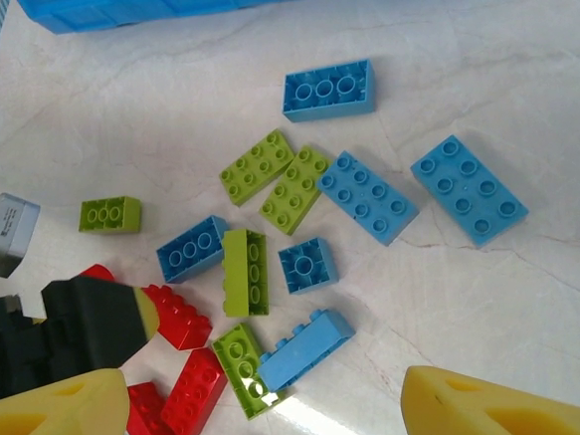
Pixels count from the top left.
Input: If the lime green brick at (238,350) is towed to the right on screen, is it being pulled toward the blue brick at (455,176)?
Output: Yes.
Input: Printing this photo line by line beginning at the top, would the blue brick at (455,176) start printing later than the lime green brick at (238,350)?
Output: No.
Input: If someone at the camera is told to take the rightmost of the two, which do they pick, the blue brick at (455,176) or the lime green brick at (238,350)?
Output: The blue brick.
